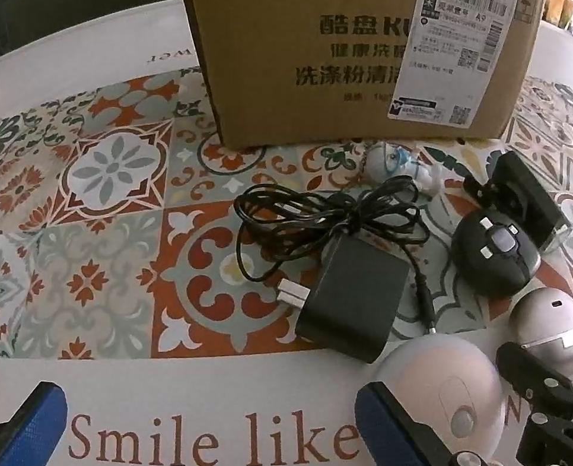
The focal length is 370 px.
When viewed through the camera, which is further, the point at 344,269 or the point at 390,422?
the point at 344,269

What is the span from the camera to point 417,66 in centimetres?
20.8

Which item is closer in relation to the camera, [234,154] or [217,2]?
[217,2]

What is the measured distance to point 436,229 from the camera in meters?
0.217

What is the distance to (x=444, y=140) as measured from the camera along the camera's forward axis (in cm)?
26.7

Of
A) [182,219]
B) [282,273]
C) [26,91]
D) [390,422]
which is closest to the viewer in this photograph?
[390,422]

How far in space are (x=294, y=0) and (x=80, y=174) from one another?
0.667ft

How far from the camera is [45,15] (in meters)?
0.509

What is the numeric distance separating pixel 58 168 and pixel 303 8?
226 millimetres

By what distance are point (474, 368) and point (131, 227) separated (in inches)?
8.26

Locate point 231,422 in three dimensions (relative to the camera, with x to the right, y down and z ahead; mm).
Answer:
(-23, 88, 153)

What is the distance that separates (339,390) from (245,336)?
0.055 metres

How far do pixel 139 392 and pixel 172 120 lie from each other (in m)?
0.217

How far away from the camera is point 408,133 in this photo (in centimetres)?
25.4

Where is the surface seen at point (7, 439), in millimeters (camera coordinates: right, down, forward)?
(-65, 49, 58)

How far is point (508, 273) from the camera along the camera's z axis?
174 mm

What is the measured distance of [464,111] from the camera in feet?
0.787

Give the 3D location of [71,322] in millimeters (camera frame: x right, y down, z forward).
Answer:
(-124, 50, 181)

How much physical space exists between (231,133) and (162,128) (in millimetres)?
80

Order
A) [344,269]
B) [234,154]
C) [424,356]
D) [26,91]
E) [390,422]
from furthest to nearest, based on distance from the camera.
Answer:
1. [26,91]
2. [234,154]
3. [344,269]
4. [424,356]
5. [390,422]

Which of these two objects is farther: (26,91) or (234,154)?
(26,91)

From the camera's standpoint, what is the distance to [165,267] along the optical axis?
0.662 feet

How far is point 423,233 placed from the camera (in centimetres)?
21.6
